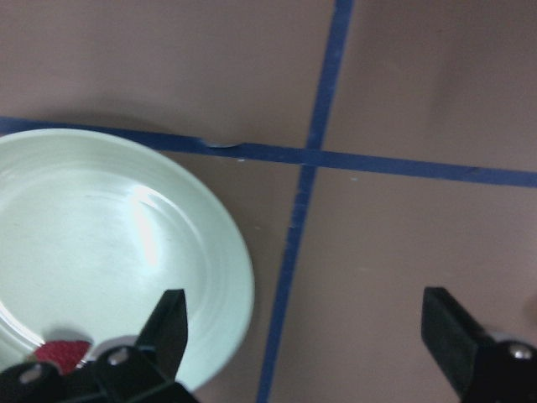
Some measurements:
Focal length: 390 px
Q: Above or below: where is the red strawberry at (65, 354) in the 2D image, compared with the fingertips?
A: Below.
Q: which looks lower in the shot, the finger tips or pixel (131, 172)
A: The finger tips.
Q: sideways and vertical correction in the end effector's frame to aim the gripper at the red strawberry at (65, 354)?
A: Left: 146 mm; down: 77 mm.
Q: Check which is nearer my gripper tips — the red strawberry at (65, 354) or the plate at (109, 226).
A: The plate.
